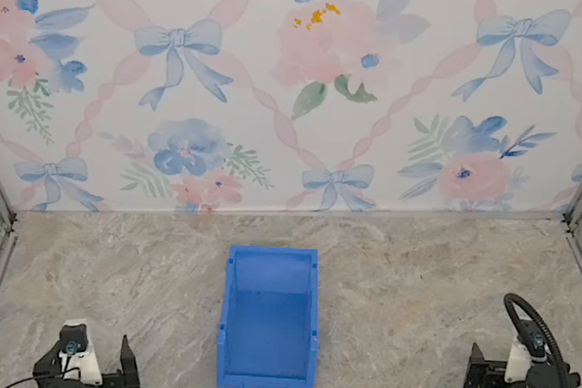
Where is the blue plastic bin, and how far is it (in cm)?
(270, 321), 107.2 cm
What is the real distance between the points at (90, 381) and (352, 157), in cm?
65.3
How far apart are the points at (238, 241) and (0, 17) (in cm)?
55.7
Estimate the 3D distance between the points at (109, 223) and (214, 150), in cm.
26.4
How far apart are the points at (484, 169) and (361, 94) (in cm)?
31.0
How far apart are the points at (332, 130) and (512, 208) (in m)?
0.439
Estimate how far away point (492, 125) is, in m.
1.101
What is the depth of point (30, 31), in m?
0.959
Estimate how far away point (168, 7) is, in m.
0.929
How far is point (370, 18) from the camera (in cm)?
94.5
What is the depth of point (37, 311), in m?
1.077
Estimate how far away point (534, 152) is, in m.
1.141
